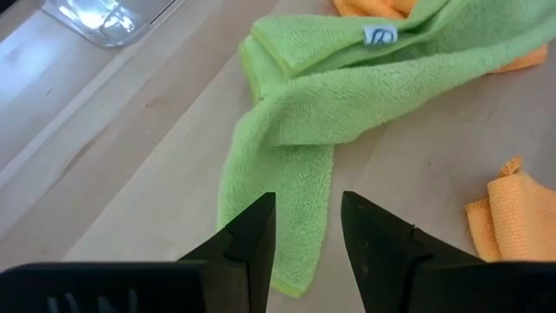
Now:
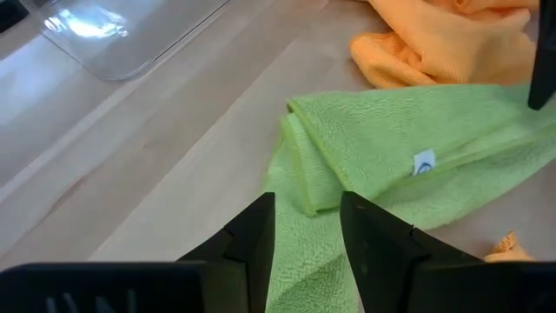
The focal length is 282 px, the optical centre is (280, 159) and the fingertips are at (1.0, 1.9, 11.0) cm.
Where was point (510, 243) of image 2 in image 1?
[514, 166]
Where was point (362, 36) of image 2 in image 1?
out of view
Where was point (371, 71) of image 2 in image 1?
[344, 5]
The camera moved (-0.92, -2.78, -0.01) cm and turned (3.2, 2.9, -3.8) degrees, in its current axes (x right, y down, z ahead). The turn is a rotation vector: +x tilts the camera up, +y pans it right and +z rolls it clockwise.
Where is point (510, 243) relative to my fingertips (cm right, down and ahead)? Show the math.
Match in image 1: (514, 166)
Lens distortion: small
Without the rotation = (514, 166) rotated by (-3.2, -2.9, 3.8) degrees = (490, 196)
Disparity in y = 196 - 243 = -47 px
Pixels from centre = 196 - 159 = 37 px
Depth = (focal length * move down - pixels from centre * move ahead) / disparity = (282 * (-2.78) - 37 * (-0.01)) / (-47) = (-783.96 - (-0.37)) / (-47) = -783.59 / (-47) = 16.7 cm
Right of the camera ≈ 13.8 cm
Down from the camera ≈ 5.0 cm
From the fingertips = (right, down, depth) - fingertips = (13.8, 5.0, 16.7) - (1.0, 1.9, 11.0) = (12.8, 3.1, 5.7) cm
Between the fingers? no
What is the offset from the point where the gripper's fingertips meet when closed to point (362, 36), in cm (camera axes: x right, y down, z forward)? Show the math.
Match in image 1: out of view, so can't triangulate
Depth by eye ≈ 25.1 cm
Right of the camera = (x - centre x) * depth / focal length = (362 - 280) * 25.1 / 282 = 7.3 cm
Down from the camera = (y - centre y) * depth / focal length = (36 - 159) * 25.1 / 282 = -10.9 cm
From the fingertips = (right, down, depth) - fingertips = (7.3, -10.9, 25.1) - (1.0, 1.9, 11.0) = (6.3, -12.8, 14.1) cm
Between the fingers? no
